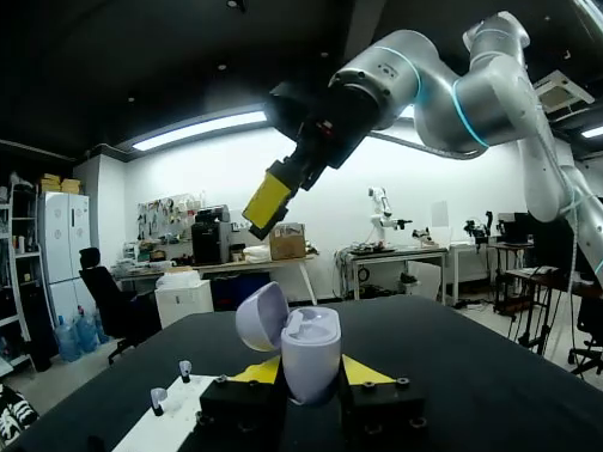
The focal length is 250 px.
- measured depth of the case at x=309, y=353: 0.1 m
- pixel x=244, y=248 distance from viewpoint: 2.8 m
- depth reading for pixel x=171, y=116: 2.9 m
